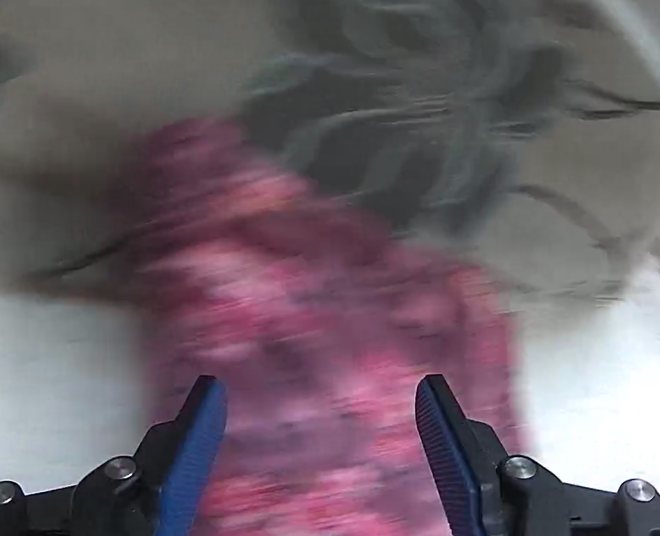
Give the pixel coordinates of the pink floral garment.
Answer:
[335, 375]

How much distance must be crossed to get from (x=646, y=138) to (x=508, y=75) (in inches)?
4.34

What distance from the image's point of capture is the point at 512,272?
0.252m

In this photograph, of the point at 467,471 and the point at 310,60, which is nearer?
the point at 467,471

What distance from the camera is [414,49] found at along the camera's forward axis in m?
0.159

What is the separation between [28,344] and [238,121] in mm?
141

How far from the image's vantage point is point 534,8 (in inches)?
5.94

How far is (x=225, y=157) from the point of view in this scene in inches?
6.59

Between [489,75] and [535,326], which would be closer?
[489,75]

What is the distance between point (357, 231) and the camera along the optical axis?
19.6cm

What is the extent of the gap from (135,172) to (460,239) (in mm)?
162

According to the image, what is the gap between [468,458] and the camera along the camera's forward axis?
7.9 centimetres

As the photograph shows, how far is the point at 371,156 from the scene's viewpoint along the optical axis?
0.181 meters

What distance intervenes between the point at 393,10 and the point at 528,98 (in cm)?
7.8

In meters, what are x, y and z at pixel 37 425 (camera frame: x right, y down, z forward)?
(-0.129, 0.068, 0.146)

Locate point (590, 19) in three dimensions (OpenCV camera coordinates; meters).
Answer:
(0.125, -0.121, 0.152)

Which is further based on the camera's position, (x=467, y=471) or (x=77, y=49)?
(x=77, y=49)

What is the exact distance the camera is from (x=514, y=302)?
0.269 meters
